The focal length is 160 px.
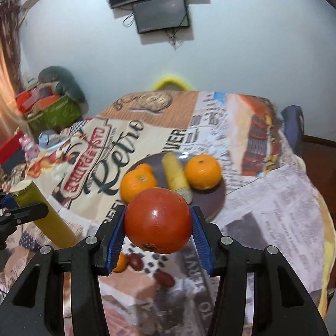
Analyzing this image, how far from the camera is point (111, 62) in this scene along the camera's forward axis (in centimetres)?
111.1

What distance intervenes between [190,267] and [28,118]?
5.832 feet

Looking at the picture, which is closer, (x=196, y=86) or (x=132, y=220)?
(x=132, y=220)

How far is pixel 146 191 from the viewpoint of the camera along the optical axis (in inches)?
4.25

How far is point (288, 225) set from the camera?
0.675 feet

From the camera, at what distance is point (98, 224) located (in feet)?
0.827

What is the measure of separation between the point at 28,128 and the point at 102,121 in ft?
4.566

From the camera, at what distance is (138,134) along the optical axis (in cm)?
44.2

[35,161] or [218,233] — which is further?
[35,161]

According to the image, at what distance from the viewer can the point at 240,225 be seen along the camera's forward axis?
22.7cm

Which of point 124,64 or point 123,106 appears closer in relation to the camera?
point 123,106

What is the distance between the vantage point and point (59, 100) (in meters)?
1.169

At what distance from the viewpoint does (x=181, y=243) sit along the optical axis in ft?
0.313

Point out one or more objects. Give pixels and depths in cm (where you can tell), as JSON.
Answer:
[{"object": "small orange fruit", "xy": [121, 262]}, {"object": "red tomato", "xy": [158, 224], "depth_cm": 8.9}, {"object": "plate", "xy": [216, 204], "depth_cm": 25.0}]

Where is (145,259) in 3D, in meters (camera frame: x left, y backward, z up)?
(0.030, -0.202, -0.132)

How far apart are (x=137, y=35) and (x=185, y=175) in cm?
126.6

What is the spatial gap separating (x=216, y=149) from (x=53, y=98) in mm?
1527

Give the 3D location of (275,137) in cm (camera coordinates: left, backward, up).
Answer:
(-31.3, -38.2, 8.8)
